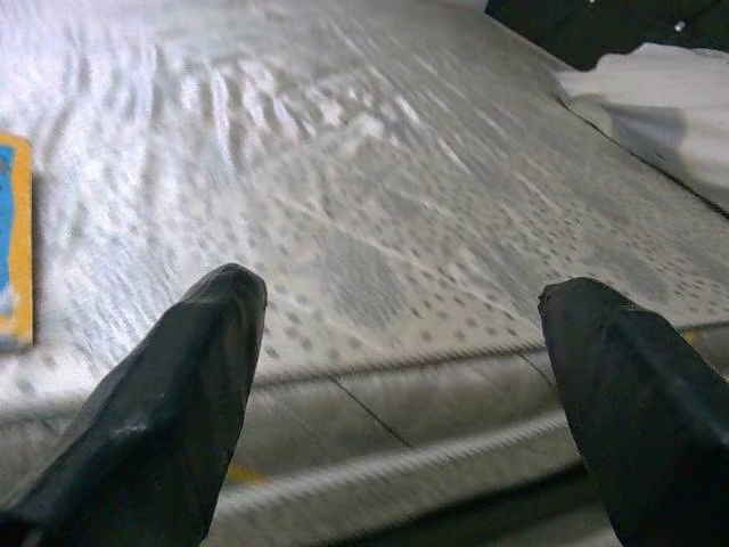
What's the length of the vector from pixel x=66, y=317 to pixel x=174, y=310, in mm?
Estimated: 235mm.
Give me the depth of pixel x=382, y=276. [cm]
Roughly 36.4cm from the viewpoint.
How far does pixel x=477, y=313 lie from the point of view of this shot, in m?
Somewhere near 0.363m.
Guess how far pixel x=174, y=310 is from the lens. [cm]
Roughly 7.6cm from the viewpoint.
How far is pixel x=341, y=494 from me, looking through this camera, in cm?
Estimated at 32.0cm.
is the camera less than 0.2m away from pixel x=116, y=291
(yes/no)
No
